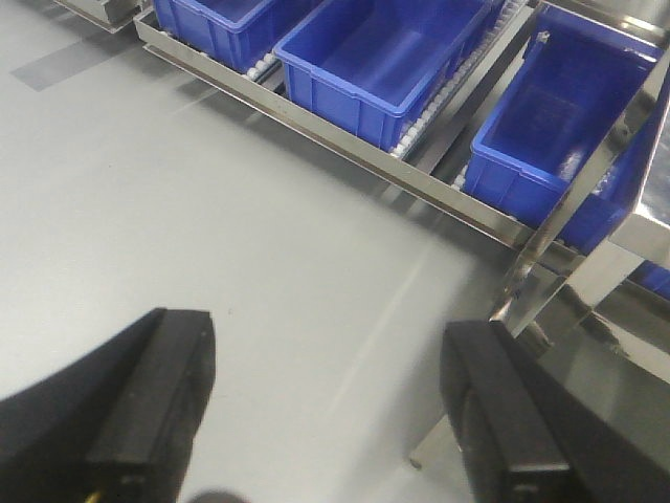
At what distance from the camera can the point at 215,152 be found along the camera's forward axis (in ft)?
4.687

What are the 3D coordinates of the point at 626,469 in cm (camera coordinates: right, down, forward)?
(4.4, 3.5, 7.5)

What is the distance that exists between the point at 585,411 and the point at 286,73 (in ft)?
3.876

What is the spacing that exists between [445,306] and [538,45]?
0.653 m

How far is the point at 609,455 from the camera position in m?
0.080

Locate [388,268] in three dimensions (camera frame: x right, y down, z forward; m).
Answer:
(0.164, 0.107, 1.283)

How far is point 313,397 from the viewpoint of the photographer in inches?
42.09

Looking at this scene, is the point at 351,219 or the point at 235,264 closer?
the point at 235,264

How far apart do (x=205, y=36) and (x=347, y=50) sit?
362 mm

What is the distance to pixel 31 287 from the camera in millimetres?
1128

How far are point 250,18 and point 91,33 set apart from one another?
0.714 metres

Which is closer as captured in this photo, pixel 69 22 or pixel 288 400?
pixel 288 400

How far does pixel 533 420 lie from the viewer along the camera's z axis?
0.307ft

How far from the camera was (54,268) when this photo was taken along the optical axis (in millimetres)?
1160

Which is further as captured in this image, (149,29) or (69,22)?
(69,22)

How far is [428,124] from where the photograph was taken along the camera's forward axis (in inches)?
51.48

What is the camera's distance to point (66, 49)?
1587 mm

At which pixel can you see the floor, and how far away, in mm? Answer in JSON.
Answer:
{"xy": [209, 231], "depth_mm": 1276}
